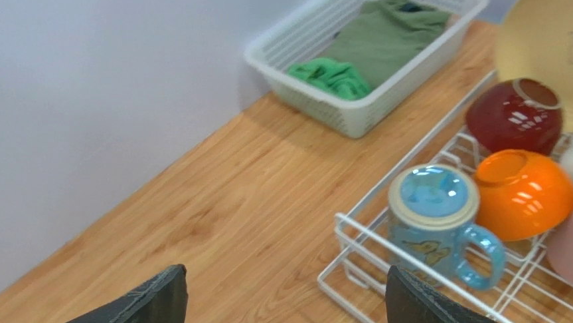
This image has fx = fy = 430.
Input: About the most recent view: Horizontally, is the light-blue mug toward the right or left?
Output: Right.
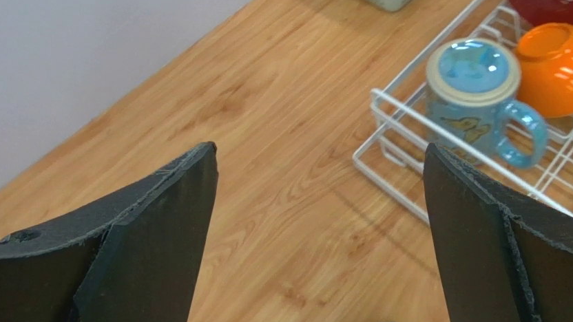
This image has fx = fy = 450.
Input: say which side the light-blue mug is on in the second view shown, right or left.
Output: Right.
